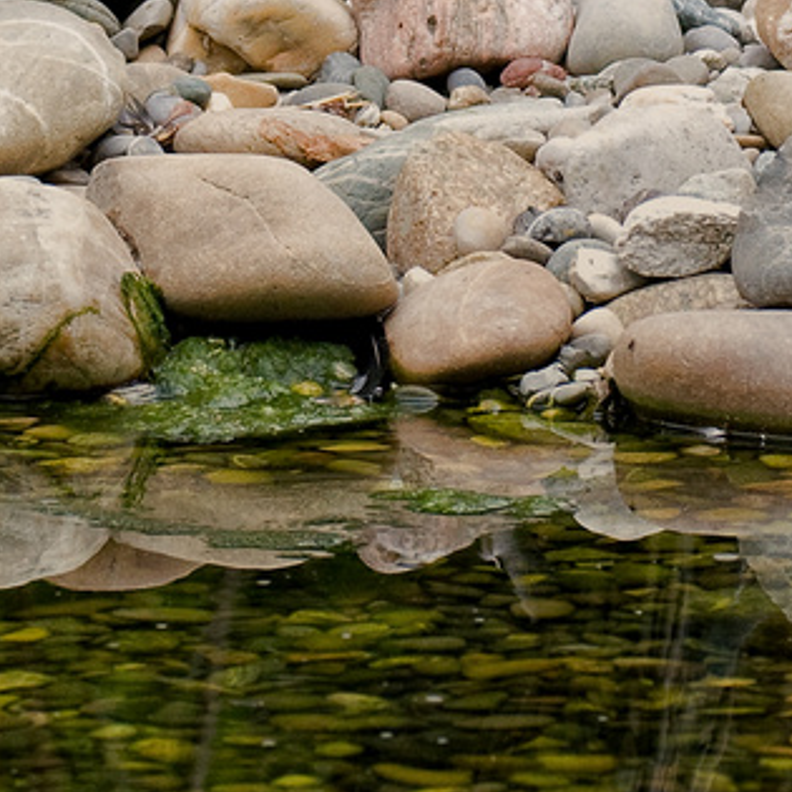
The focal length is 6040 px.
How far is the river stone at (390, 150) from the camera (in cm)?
591.4
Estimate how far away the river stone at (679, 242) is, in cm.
555.5
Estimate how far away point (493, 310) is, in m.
5.426
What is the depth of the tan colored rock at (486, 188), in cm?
575.0
